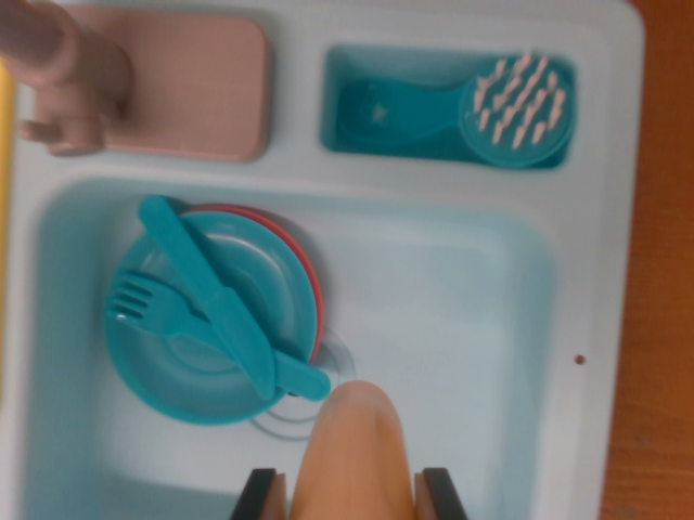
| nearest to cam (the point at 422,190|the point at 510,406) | The point at 422,190. |
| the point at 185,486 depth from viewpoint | 32.0 cm. |
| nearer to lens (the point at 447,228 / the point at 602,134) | The point at 602,134. |
